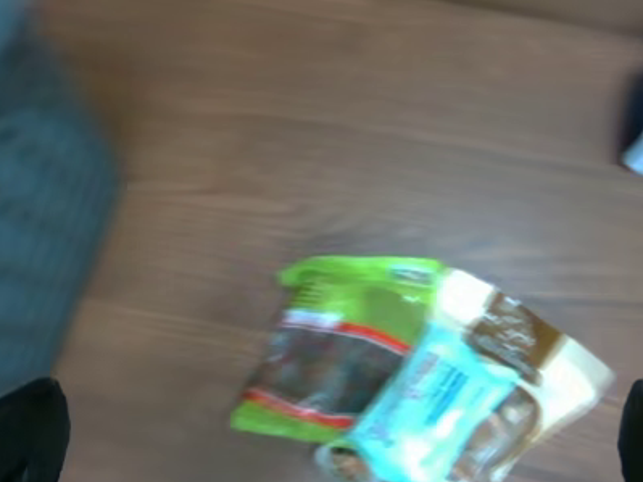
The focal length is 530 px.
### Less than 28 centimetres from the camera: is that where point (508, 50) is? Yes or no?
no

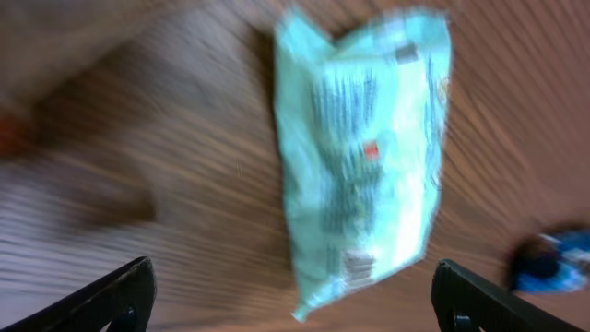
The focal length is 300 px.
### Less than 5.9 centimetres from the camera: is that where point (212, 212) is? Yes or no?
no

